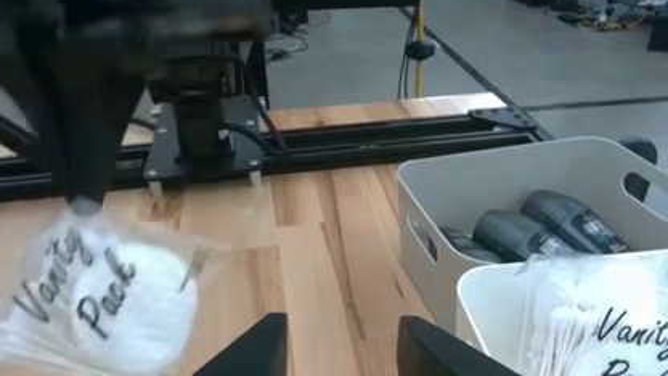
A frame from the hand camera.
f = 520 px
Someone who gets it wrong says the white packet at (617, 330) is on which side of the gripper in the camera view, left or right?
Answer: Left.
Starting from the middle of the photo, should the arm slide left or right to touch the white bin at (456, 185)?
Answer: Right.
